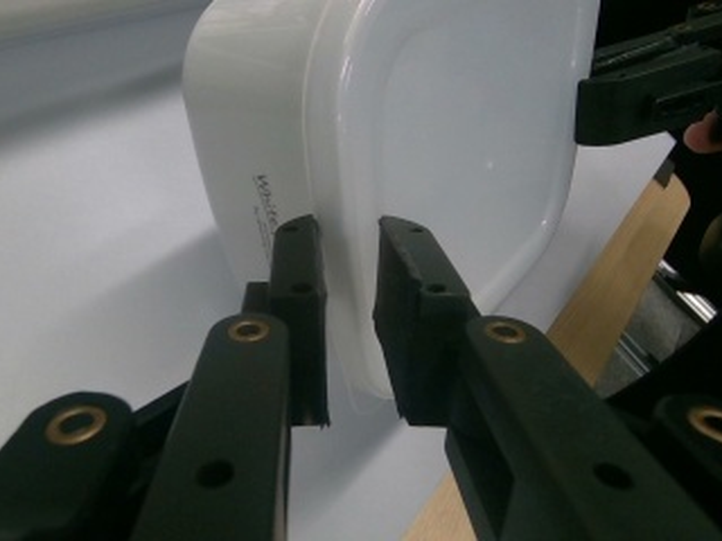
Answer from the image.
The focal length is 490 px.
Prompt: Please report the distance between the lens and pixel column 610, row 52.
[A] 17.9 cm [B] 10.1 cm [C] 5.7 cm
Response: [A] 17.9 cm

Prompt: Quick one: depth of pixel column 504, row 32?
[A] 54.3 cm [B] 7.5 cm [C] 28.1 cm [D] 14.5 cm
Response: [D] 14.5 cm

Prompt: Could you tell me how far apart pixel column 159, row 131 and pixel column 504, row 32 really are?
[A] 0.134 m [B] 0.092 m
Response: [A] 0.134 m

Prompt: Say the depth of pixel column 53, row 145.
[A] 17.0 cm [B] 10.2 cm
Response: [A] 17.0 cm

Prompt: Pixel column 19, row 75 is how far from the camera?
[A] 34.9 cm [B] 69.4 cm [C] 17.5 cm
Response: [C] 17.5 cm

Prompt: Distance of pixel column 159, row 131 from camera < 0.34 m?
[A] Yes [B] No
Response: [A] Yes

